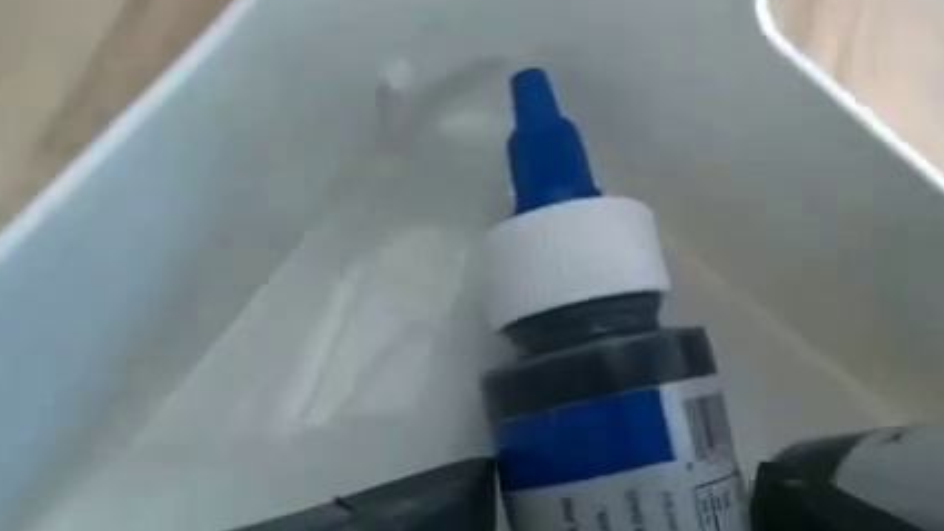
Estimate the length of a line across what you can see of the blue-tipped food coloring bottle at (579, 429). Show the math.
True span ≈ 3.2 cm
Endpoints: (493, 447), (722, 401)
Span in the image = √((722 − 493)² + (447 − 401)²) = 234 px
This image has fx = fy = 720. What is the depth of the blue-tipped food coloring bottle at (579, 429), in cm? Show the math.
Distance from the camera = focal length × true span ÷ span in the image = 720 × 3.2 ÷ 234 = 9.8 cm
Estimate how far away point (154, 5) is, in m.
0.112
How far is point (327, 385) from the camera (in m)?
0.110
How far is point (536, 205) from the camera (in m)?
0.102
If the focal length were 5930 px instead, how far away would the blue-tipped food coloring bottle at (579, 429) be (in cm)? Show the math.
Distance from the camera = focal length × true span ÷ span in the image = 5930 × 3.2 ÷ 234 = 81.1 cm
